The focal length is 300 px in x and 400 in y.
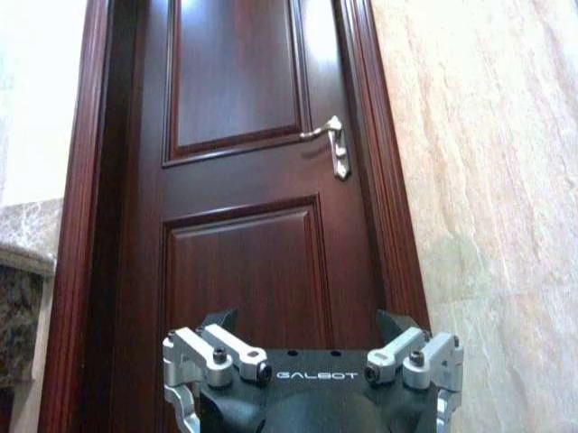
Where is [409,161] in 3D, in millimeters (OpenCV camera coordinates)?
(269, -99, 677)

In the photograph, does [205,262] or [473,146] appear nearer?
[473,146]

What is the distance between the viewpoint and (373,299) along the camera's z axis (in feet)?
2.279

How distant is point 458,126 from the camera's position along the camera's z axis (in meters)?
0.687

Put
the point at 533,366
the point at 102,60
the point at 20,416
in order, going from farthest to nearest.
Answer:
the point at 102,60 > the point at 20,416 > the point at 533,366

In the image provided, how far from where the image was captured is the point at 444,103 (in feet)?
2.313

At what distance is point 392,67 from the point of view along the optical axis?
0.744 m

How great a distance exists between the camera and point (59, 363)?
61.6 cm

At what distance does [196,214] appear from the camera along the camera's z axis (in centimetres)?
80.1

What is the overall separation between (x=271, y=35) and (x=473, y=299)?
2.571ft

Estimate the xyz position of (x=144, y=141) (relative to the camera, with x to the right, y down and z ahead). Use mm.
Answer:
(-445, -175, 875)

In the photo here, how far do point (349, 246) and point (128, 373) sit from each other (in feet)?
1.954

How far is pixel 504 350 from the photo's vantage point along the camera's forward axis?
0.561 metres

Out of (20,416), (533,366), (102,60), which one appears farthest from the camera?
(102,60)

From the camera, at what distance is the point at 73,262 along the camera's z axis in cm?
67.1

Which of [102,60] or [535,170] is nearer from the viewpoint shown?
[535,170]

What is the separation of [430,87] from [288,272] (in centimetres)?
49.2

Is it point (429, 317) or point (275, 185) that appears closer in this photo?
point (429, 317)

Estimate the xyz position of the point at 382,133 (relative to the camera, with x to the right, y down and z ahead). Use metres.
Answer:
(0.208, -0.151, 0.685)

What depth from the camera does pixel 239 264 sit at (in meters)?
0.755

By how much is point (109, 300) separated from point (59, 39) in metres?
0.626

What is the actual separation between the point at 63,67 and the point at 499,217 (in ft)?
3.859

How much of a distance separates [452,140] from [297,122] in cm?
39.8
